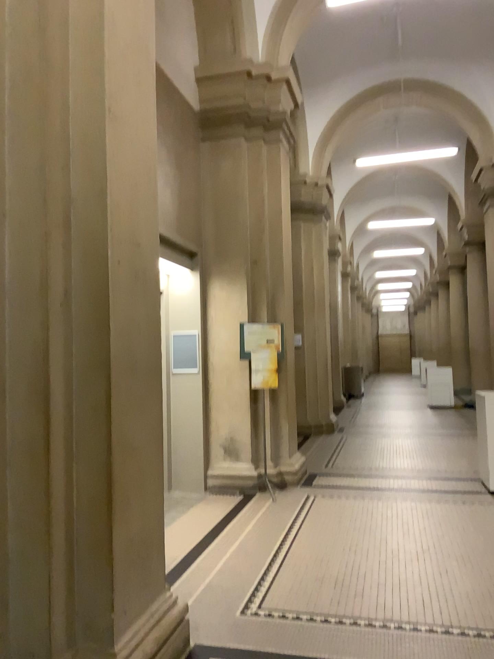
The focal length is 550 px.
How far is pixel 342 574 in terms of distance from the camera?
3604 mm

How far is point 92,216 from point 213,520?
327 cm

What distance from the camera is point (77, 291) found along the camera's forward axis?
92.4 inches

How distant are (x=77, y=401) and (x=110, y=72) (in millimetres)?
1473

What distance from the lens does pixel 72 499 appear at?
7.59 ft

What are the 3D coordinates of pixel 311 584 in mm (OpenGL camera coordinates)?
(399, -1617, -3463)

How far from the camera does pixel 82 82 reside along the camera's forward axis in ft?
7.87

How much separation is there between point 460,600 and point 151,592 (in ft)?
5.97

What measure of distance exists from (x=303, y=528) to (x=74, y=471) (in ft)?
8.92

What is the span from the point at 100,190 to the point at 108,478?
1235 mm

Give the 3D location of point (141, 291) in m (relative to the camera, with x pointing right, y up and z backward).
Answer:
(-0.51, 0.18, -2.65)

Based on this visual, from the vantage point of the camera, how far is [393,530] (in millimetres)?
4398

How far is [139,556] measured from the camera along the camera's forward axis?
250cm

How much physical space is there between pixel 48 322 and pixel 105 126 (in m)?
0.89

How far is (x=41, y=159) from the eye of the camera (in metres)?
2.25

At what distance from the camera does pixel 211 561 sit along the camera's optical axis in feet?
12.7

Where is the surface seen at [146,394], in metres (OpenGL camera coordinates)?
(-0.48, -0.32, -2.62)

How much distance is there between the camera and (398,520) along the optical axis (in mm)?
4648
